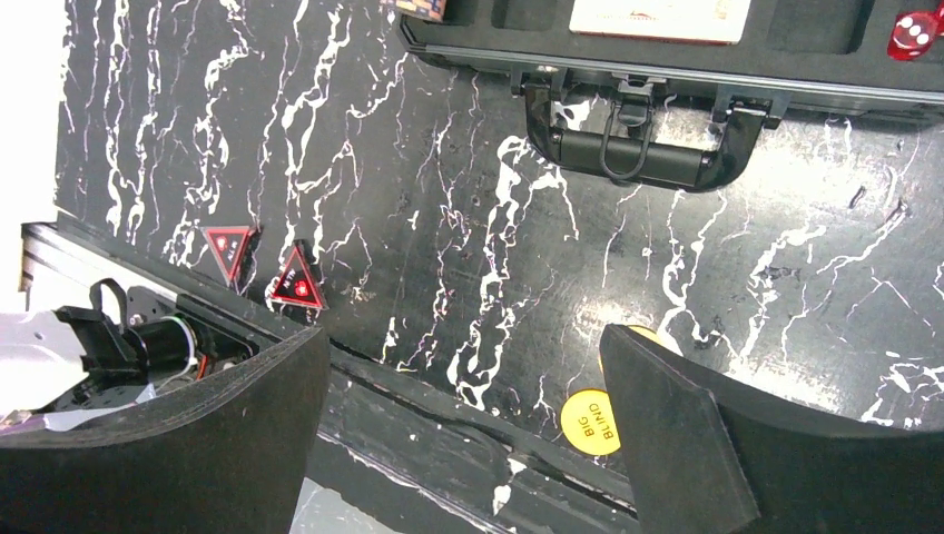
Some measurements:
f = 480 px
how far away is the case handle from the camera in this shot
a: 87.2 cm
b: 42.7 cm
c: 29.9 cm
d: 61.0 cm
c
Lateral shift needed to align the end effector with the case handle?
a: left 13.1 cm
b: right 13.1 cm
b
